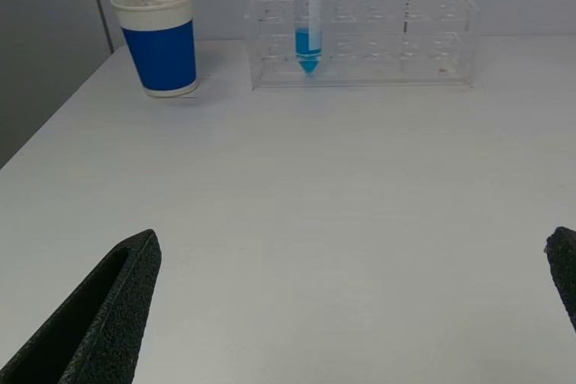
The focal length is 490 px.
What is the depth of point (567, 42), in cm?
62.7
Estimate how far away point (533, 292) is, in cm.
29.5
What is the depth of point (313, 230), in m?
0.347
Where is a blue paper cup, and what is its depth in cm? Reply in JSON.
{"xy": [156, 21], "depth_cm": 46.9}
